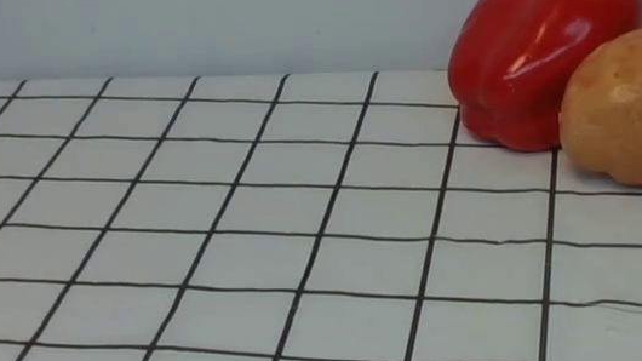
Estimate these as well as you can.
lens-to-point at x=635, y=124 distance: 42.7 centimetres
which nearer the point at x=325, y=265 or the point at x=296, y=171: The point at x=325, y=265
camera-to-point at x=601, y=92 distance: 43.4 centimetres
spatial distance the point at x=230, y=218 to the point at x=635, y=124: 17.0 centimetres
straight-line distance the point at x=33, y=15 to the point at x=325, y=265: 25.8 centimetres
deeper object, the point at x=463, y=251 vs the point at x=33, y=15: The point at x=33, y=15
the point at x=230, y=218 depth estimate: 46.6 centimetres
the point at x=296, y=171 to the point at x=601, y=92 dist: 14.0 centimetres
